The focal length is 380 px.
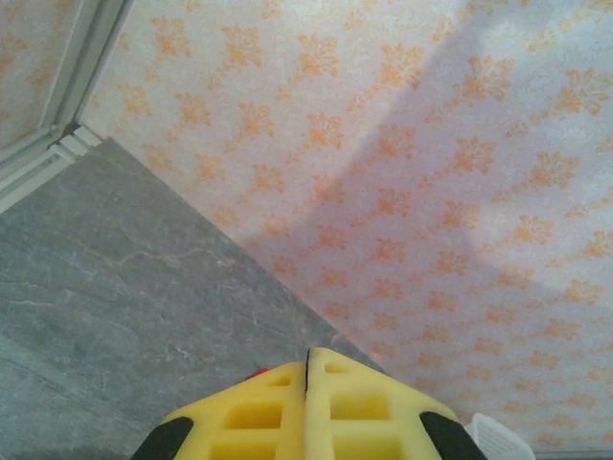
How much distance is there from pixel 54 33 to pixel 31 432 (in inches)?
17.38

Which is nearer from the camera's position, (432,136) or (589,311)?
(432,136)

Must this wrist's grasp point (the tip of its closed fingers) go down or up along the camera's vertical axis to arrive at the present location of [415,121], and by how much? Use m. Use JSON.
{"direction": "up", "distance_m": 0.167}

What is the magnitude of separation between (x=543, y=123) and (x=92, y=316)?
58.7 cm

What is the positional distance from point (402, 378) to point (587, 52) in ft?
2.248

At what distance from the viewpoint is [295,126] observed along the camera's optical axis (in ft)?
1.648

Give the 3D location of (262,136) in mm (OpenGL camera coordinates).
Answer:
(-54, 132, -526)

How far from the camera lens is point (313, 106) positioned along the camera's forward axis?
47.8 centimetres

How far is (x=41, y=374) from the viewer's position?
42.0 centimetres

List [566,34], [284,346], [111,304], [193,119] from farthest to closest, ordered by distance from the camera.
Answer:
[284,346] > [193,119] > [111,304] > [566,34]

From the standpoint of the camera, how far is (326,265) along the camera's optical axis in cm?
66.4

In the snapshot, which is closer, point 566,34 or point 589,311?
point 566,34

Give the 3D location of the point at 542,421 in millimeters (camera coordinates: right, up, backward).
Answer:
(513, -405, -795)

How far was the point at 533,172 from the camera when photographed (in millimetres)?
454

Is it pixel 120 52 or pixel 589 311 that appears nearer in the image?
pixel 120 52

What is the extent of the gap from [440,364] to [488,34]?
2.015 ft

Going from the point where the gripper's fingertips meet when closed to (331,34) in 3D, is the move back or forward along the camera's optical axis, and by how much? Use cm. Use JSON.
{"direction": "forward", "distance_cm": 32.2}

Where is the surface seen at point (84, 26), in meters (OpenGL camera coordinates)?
(-0.264, 0.249, -0.454)

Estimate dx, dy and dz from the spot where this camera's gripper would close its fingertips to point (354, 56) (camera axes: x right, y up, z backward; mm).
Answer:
(59, 232, -330)

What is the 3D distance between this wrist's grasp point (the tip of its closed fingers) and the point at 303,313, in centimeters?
64.3

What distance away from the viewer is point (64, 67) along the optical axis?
1.630ft

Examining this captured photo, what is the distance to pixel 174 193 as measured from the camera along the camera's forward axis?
25.34 inches

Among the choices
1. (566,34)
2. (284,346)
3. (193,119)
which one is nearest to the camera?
(566,34)

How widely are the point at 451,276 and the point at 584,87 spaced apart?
31.3 centimetres

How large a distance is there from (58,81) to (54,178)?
0.437 feet

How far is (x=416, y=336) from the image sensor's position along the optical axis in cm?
72.3

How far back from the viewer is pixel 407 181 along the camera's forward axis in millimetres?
510
